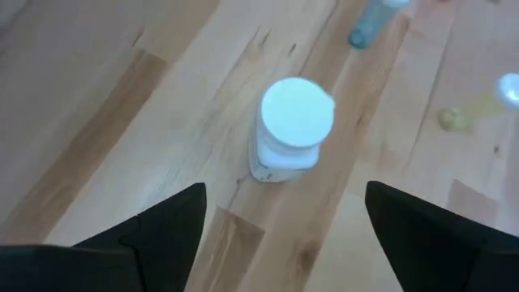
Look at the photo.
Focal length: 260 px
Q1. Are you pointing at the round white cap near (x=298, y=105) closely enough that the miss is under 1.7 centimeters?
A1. Nope

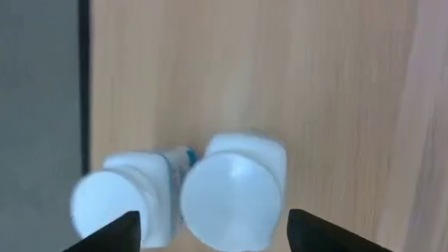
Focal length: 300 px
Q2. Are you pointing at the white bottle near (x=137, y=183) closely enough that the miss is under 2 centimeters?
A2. Nope

